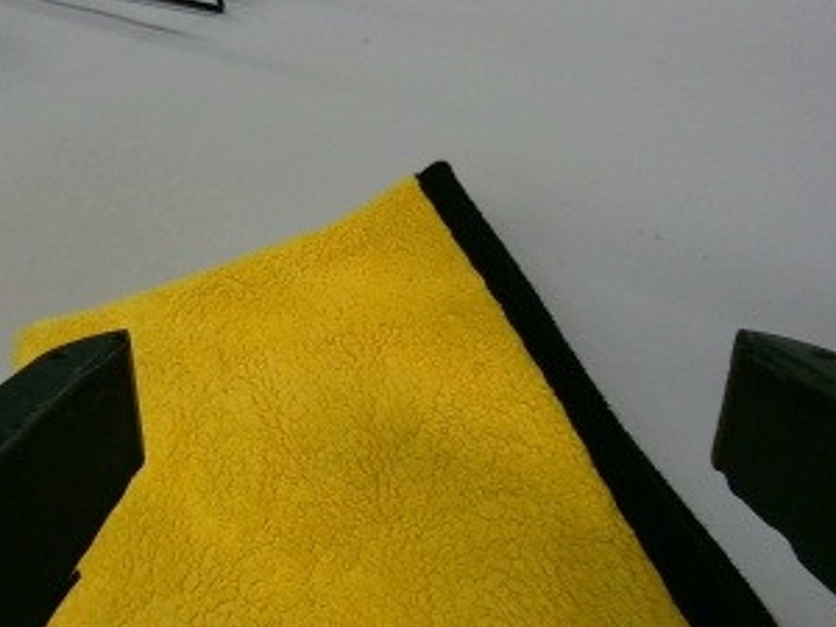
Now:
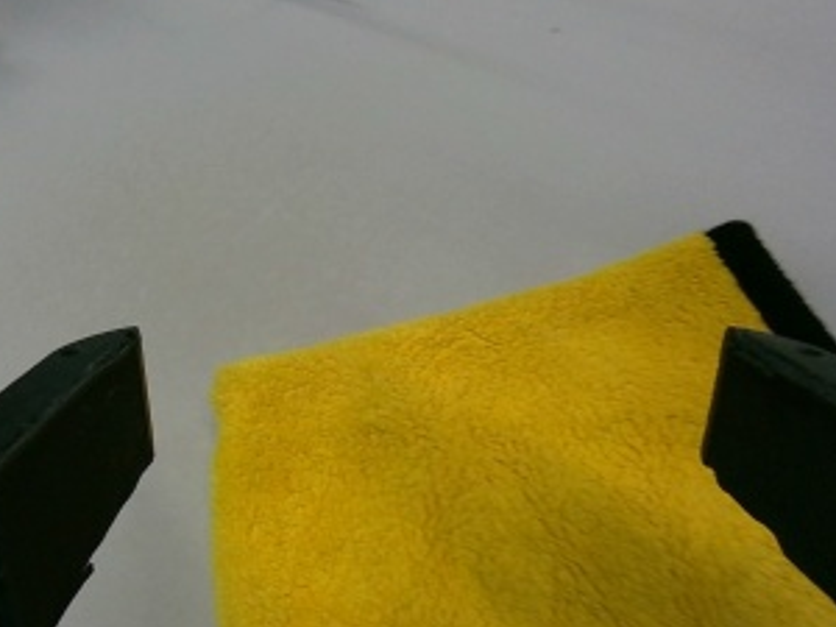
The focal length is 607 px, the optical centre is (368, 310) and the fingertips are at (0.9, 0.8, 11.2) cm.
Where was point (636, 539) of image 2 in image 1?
[333, 419]
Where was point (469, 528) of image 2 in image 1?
[203, 428]
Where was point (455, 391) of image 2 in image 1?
[214, 327]
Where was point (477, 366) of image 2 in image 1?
[235, 306]
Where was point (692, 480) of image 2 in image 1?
[391, 371]
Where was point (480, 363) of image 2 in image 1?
[238, 303]
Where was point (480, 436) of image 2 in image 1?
[228, 359]
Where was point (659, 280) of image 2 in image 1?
[383, 218]
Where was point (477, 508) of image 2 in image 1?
[212, 413]
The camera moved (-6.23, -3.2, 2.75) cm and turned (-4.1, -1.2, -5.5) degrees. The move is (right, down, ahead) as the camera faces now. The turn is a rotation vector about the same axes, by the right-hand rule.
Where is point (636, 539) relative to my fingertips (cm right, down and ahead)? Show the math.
In image 1: (333, 419)
Lens distortion: small
Without the rotation = (333, 419) rotated by (4.1, 1.2, 5.5) degrees = (338, 371)
Shift in x = 338 - 636 = -298 px
Pixels from centre = 338 - 368 = -30 px
Depth = (focal length * move right - pixels from centre * move ahead) / shift = (607 * (-6.23) - (-30) * 2.75) / (-298) = (-3781.61 - (-82.5)) / (-298) = -3699.11 / (-298) = 12.4 cm
Right of the camera = (x - centre x) * depth / focal length = (636 - 368) * 12.4 / 607 = 5.5 cm
Down from the camera = (y - centre y) * depth / focal length = (539 - 310) * 12.4 / 607 = 4.7 cm
Offset = (right, down, depth) - fingertips = (5.5, 4.7, 12.4) - (0.9, 0.8, 11.2) = (4.6, 3.9, 1.2) cm
Between the fingers? no
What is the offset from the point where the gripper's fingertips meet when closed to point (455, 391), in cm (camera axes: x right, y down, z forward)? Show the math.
In image 1: (214, 327)
Lens distortion: small
Without the rotation = (214, 327) rotated by (4.1, 1.2, 5.5) degrees = (228, 269)
Shift in x = 228 - 455 = -227 px
Pixels from centre = 228 - 368 = -140 px
Depth = (focal length * move right - pixels from centre * move ahead) / shift = (607 * (-6.23) - (-140) * 2.75) / (-227) = (-3781.61 - (-385)) / (-227) = -3396.61 / (-227) = 15.0 cm
Right of the camera = (x - centre x) * depth / focal length = (455 - 368) * 15.0 / 607 = 2.1 cm
Down from the camera = (y - centre y) * depth / focal length = (391 - 310) * 15.0 / 607 = 2.0 cm
Offset = (right, down, depth) - fingertips = (2.1, 2.0, 15.0) - (0.9, 0.8, 11.2) = (1.2, 1.2, 3.8) cm
Between the fingers? no
